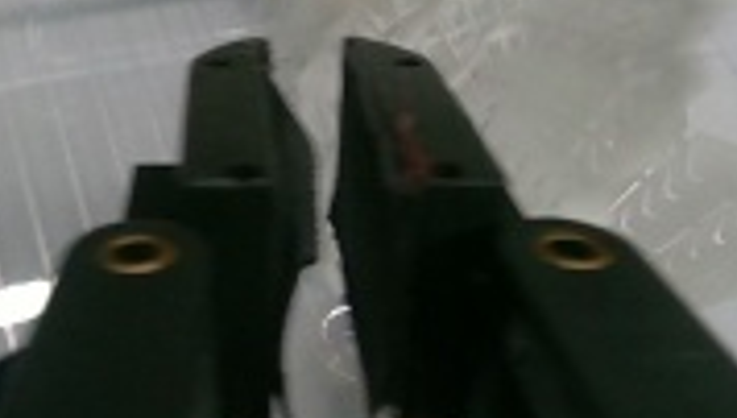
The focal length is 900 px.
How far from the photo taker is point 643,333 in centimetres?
7.2

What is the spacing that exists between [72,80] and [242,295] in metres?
0.136

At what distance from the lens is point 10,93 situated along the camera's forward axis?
0.200 metres

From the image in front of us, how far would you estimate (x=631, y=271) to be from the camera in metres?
0.081

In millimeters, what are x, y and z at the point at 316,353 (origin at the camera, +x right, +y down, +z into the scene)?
(-12, 30, 191)

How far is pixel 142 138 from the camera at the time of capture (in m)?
0.204

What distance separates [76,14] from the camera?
0.214m

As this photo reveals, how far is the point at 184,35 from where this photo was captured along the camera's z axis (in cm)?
22.0

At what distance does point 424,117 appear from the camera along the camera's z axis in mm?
101

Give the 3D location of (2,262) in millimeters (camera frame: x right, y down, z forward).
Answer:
(-77, 11, 181)

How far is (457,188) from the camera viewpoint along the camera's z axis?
0.087 m

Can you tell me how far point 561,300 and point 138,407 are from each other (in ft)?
0.116

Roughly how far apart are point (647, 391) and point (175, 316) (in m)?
0.035

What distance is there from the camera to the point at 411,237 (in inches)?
3.43

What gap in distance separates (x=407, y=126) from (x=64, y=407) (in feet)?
0.168

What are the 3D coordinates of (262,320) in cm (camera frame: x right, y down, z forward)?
(-1.1, 1.1, 8.9)
